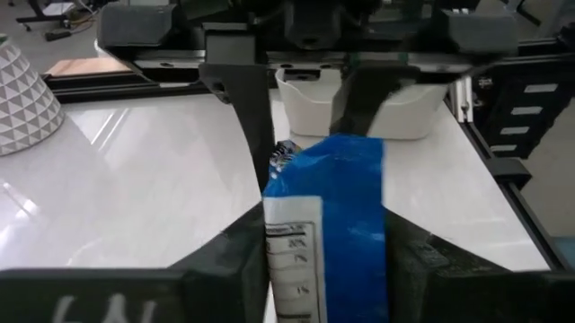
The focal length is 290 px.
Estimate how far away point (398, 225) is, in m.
0.079
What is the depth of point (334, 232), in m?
0.076
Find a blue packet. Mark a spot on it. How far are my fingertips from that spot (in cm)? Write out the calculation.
Where the fingertips would meet: pixel (317, 215), depth ≈ 11.0 cm
Blue packet: pixel (324, 209), depth ≈ 7.6 cm
Forward = object depth - fingertip depth = 7.6 - 11.0 = -3.4 cm
Right of the fingertips ≈ -0.1 cm
Down from the fingertips ≈ -0.7 cm
Total distance = √(forward² + right² + down²) = √((-3.4)² + (-0.1)² + (-0.7)²) = 3.5 cm
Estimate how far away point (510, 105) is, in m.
0.482
